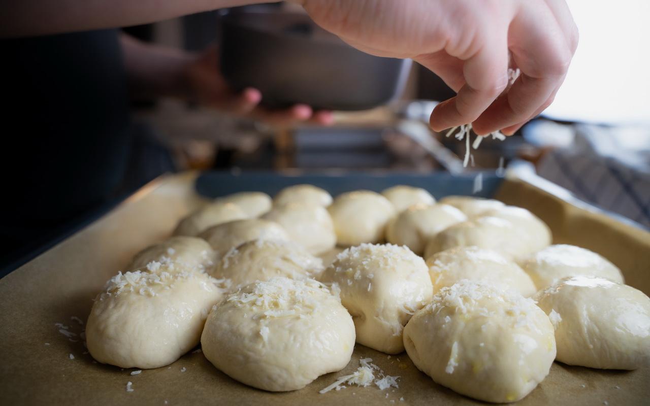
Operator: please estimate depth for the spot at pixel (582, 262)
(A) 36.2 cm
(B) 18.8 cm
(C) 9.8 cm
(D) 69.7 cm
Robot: A
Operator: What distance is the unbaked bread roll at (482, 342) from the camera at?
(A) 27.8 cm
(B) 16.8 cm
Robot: A
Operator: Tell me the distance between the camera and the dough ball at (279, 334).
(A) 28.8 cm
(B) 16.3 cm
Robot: A
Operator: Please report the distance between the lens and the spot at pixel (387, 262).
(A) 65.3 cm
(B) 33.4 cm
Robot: B
